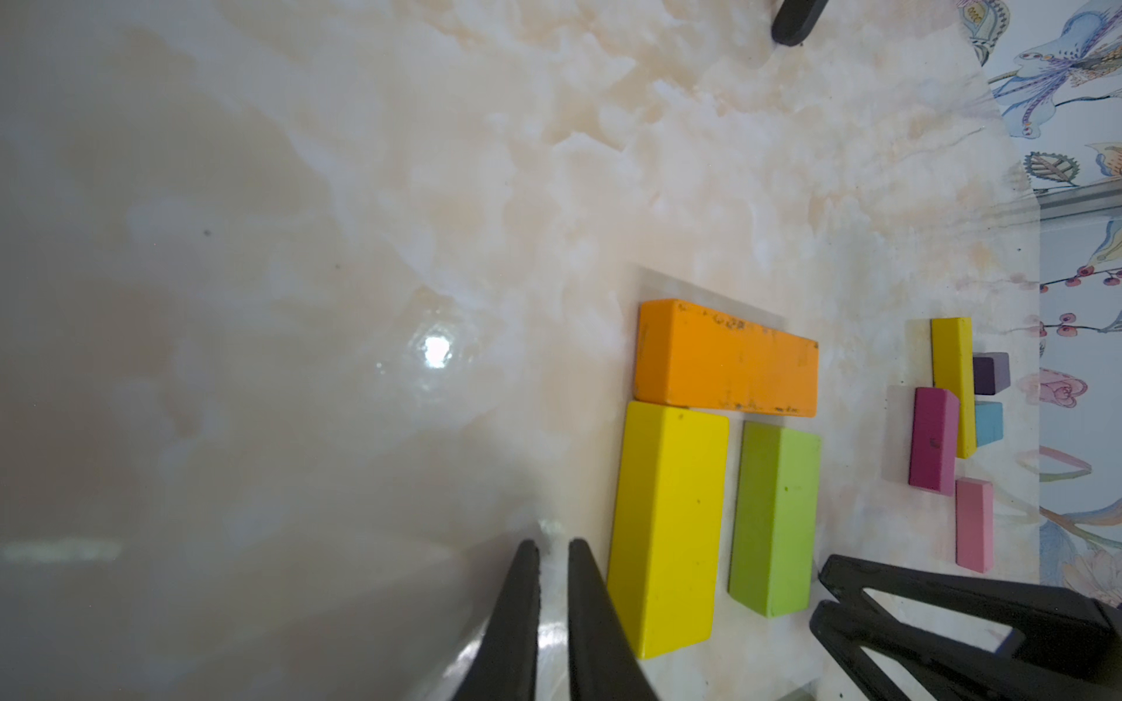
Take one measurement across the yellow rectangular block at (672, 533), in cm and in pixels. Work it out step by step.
True size ≈ 3.2 cm
Opposite edges: (613, 527), (719, 538)
Size in pixels = √((719 − 613)² + (538 − 527)²) = 107 px
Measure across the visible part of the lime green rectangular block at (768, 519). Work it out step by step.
True size ≈ 3.0 cm
Opposite edges: (735, 517), (814, 524)
Size in pixels = √((814 − 735)² + (524 − 517)²) = 79 px
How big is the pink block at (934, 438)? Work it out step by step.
True size ≈ 5.9 cm
Opposite edges: (931, 490), (938, 389)
Size in pixels = √((938 − 931)² + (490 − 389)²) = 101 px
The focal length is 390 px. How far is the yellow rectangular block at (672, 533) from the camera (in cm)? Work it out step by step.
Distance from the camera = focal length × true size / size in pixels = 390 × 3.2 / 107 = 11.7 cm
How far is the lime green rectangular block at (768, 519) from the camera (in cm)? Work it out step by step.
Distance from the camera = focal length × true size / size in pixels = 390 × 3.0 / 79 = 14.8 cm
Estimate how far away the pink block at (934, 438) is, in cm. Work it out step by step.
Distance from the camera = focal length × true size / size in pixels = 390 × 5.9 / 101 = 22.8 cm
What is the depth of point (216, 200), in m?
0.067
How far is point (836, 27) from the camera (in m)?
0.202
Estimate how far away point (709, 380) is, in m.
0.117
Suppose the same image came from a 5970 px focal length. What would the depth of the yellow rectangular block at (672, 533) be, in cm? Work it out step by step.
Distance from the camera = focal length × true size / size in pixels = 5970 × 3.2 / 107 = 178.5 cm
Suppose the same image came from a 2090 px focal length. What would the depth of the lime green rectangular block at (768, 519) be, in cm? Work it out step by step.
Distance from the camera = focal length × true size / size in pixels = 2090 × 3.0 / 79 = 79.4 cm
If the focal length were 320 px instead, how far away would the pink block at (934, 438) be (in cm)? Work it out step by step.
Distance from the camera = focal length × true size / size in pixels = 320 × 5.9 / 101 = 18.7 cm
